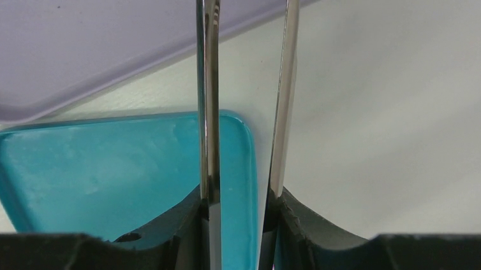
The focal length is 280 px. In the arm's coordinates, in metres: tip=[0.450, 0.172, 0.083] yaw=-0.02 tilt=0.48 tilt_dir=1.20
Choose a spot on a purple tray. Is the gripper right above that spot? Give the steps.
Purple tray: at (59, 49)
Where the gripper would land: (225, 138)
Error right in the image ≈ -0.100 m
Error up in the image ≈ 0.065 m
Image right, in the arm's axes = (cos(yaw), sin(yaw)) = (cos(-0.02), sin(-0.02)) = (1.000, -0.020)
Image up, in the arm's axes = (-sin(yaw), cos(yaw)) = (0.020, 1.000)
Move = error right × image right + error up × image up = -0.100 × (1.000, -0.020) + 0.065 × (0.020, 1.000) = (-0.099, 0.067) m
Target = tip + move = (0.450, 0.172) + (-0.099, 0.067) = (0.351, 0.239) m
Length of the move = √((-0.099)² + 0.067²) = 0.120 m
Lined up (within 0.02 m)? 0.120 ≥ 0.02, so no
